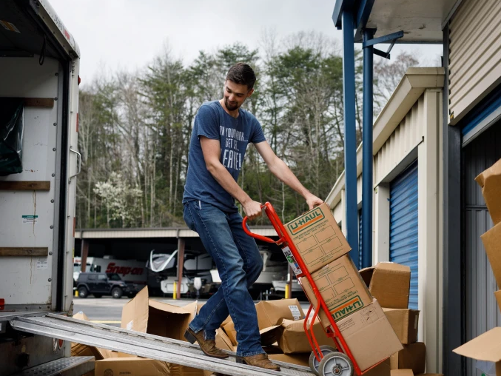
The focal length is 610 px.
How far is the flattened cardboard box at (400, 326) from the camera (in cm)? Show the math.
Opposite edges: (383, 311), (419, 311)
True size ≈ 28.0 cm
Apparent size = 419 − 383 = 36 px
Depth = focal length × true size ÷ apparent size = 610 × 28.0 ÷ 36 = 474.4 cm
